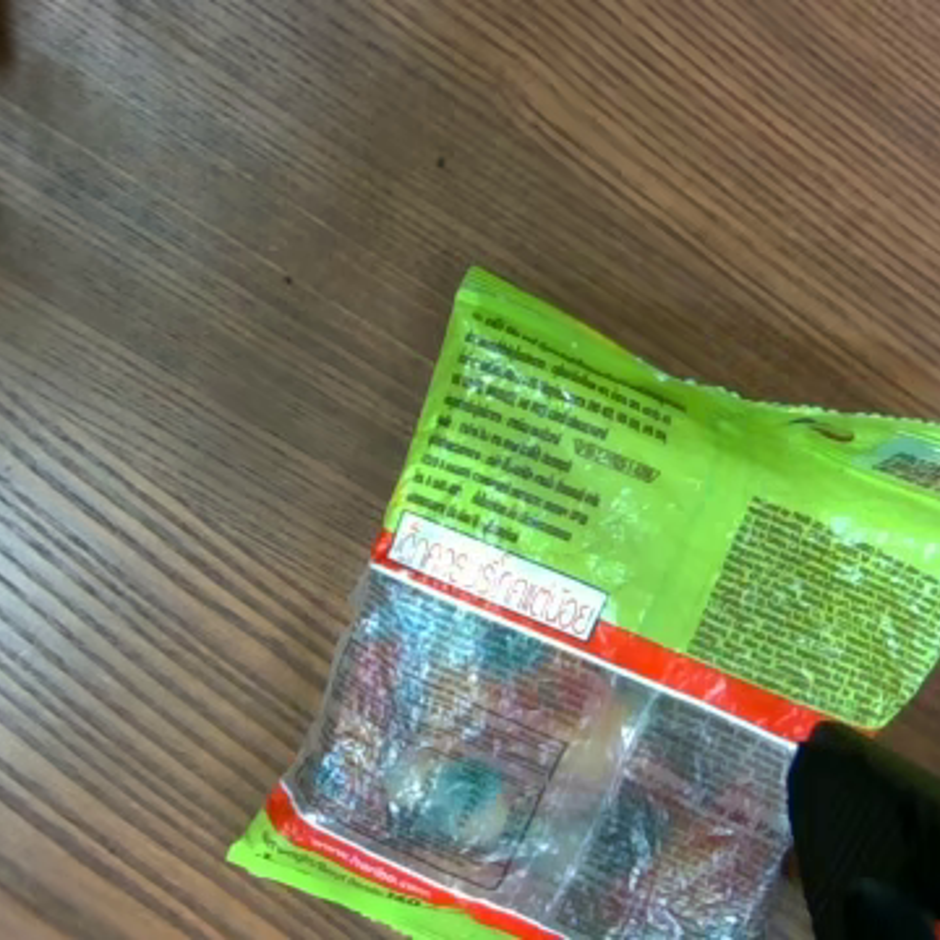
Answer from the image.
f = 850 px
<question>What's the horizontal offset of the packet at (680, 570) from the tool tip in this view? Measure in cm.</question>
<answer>Best guess: 6.8 cm to the right.</answer>
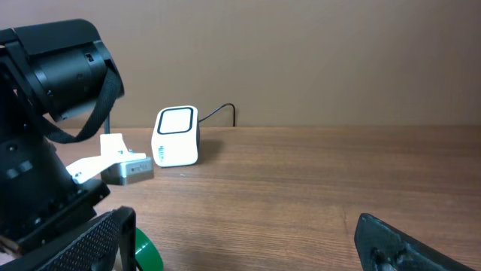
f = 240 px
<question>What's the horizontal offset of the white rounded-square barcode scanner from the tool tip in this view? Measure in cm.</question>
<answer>Best guess: 12.5 cm to the left.</answer>
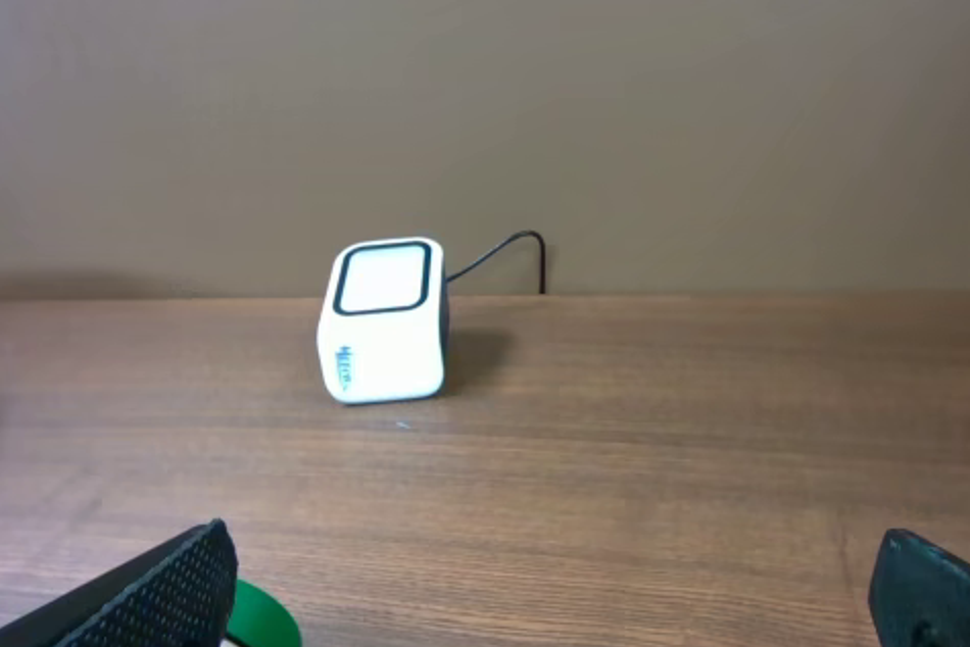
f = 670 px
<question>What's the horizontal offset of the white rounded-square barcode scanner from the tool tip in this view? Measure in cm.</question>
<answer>Best guess: 12.5 cm to the left.</answer>
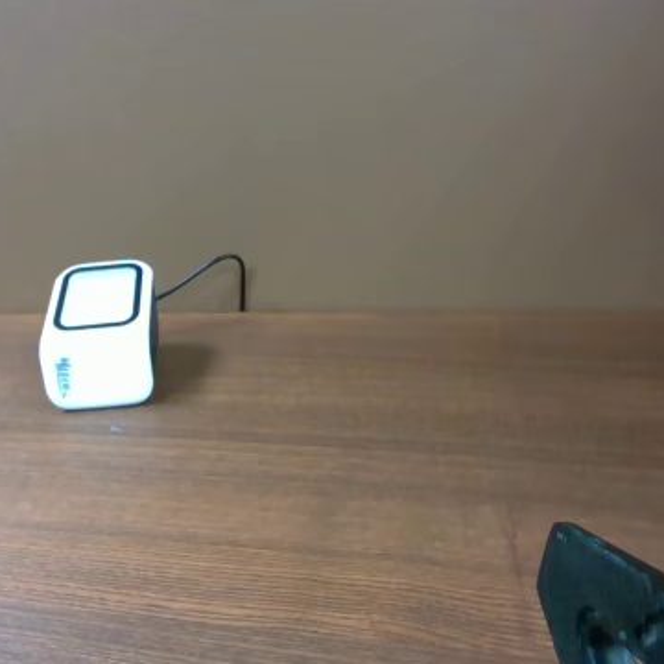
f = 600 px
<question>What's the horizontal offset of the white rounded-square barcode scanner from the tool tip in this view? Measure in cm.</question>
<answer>Best guess: 12.5 cm to the left.</answer>
